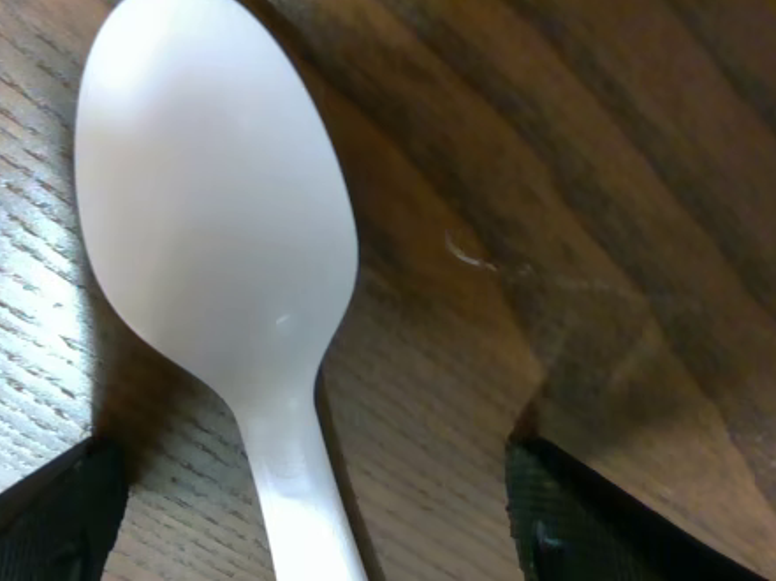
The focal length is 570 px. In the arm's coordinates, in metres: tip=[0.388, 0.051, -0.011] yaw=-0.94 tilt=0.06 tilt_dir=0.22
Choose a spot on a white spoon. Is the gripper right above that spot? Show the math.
White spoon: at (217, 208)
Spot straight below the gripper: (303, 466)
Offset right in the picture: about -0.011 m
Offset up in the picture: about 0.045 m
Picture right, in the arm's axes = (cos(yaw), sin(yaw)) = (cos(-0.94), sin(-0.94)) = (0.590, -0.808)
Picture up, in the arm's axes = (-sin(yaw), cos(yaw)) = (0.808, 0.590)
Move = offset right * picture right + offset up * picture up = -0.011 * (0.590, -0.808) + 0.045 * (0.808, 0.590) = (0.030, 0.035) m
New position = tip + move = (0.388, 0.051) + (0.030, 0.035) = (0.418, 0.086) m
Distance to move = sqrt(0.030^2 + 0.035^2) = 0.046 m
Lined up (within 0.02 m)? 0.046 >= 0.02, so no
